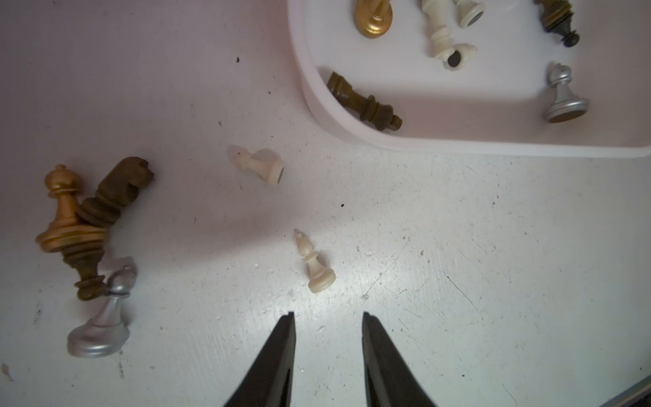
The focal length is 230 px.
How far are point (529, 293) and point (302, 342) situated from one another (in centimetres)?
20.7

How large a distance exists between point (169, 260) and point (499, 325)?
26.9 cm

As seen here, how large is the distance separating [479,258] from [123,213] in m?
0.26

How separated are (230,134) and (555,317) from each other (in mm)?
323

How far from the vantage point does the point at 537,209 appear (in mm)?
201

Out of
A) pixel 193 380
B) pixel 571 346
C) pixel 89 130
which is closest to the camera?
pixel 89 130

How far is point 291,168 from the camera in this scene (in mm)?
152

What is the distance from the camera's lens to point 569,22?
0.575 feet

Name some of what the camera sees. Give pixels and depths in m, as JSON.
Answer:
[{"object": "cream pawn", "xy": [258, 165], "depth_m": 0.141}, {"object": "standing cream bishop", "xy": [316, 262], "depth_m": 0.156}]

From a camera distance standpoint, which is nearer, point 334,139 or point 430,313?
point 334,139

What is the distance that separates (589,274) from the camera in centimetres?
22.2

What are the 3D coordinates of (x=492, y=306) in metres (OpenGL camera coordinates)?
(0.145, -0.088, -0.199)

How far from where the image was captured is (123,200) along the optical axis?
12.3cm

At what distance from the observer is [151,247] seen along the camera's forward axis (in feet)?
0.46

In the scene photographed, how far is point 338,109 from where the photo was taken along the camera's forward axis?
0.312 feet

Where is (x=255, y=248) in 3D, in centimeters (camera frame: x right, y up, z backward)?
(-4.7, -3.0, -15.2)

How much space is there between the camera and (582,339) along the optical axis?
22.7cm
